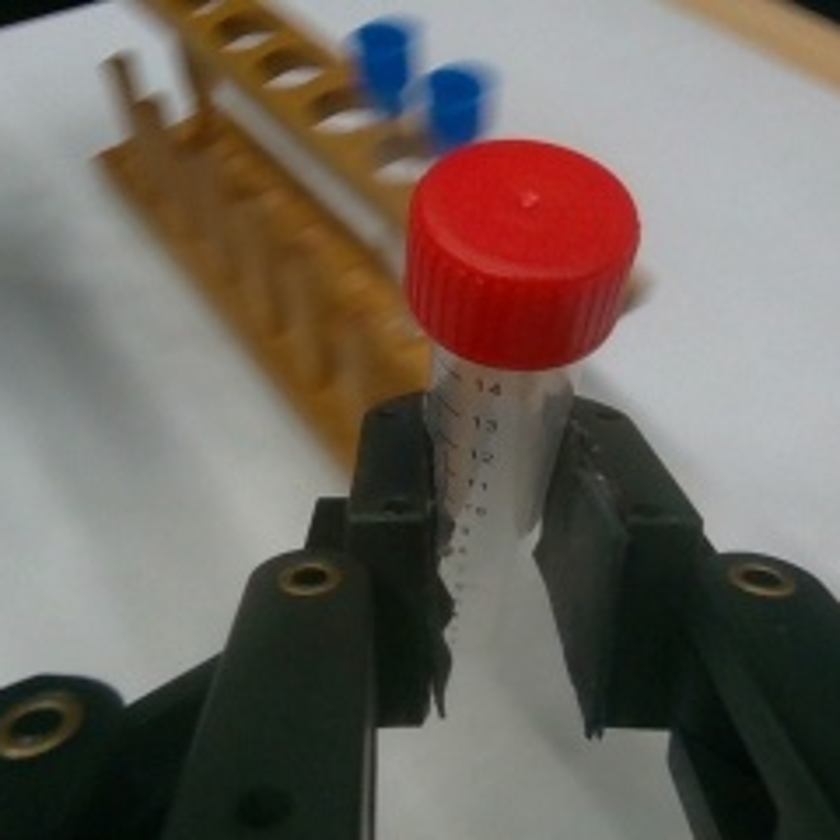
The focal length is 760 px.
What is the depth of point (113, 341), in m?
0.287
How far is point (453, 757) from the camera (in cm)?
20.1
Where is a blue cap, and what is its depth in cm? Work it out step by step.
Location: (456, 82)
Edges: (428, 108), (484, 108)
Apparent size = 484 - 428 = 56 px
Actual size ≈ 1.2 cm
Distance from the camera = focal length × actual size / apparent size = 760 × 1.2 / 56 = 16.3 cm
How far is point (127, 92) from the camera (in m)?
0.270
